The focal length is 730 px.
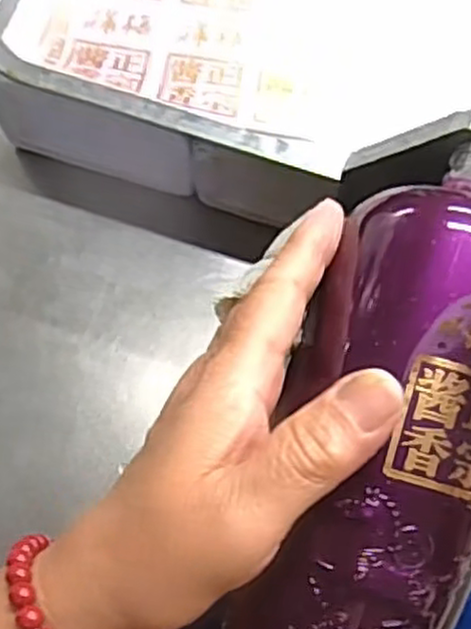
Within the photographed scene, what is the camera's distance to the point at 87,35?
1.271 ft

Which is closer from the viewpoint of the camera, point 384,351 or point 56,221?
point 384,351

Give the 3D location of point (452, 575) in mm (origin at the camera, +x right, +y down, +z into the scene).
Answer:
(67, 81, 212)

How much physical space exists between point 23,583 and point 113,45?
0.273m

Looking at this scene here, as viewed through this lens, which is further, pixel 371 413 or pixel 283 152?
pixel 283 152

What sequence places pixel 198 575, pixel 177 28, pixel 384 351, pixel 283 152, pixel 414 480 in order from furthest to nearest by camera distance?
pixel 177 28, pixel 283 152, pixel 384 351, pixel 414 480, pixel 198 575

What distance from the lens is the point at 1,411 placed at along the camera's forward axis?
351mm

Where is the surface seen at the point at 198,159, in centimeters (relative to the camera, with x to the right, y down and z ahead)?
(-1.7, -7.1, 37.4)

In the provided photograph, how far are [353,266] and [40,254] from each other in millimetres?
205

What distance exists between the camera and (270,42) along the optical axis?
1.281ft

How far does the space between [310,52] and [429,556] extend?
0.266 m

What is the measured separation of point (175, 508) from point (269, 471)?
27mm

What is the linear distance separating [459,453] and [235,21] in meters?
0.268

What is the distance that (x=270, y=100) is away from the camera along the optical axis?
0.370m

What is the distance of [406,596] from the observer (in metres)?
0.204

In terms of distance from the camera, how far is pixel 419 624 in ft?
0.683

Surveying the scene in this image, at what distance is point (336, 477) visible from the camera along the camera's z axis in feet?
0.630

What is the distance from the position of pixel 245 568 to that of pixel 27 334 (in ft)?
0.730

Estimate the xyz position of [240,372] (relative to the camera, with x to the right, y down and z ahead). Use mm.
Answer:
(2, 18, 213)

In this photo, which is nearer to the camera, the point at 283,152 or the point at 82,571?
the point at 82,571

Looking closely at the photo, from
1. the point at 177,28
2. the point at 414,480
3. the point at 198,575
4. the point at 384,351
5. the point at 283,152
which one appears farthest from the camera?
the point at 177,28

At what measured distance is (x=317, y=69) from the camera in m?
0.381

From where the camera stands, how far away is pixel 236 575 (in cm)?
18.7
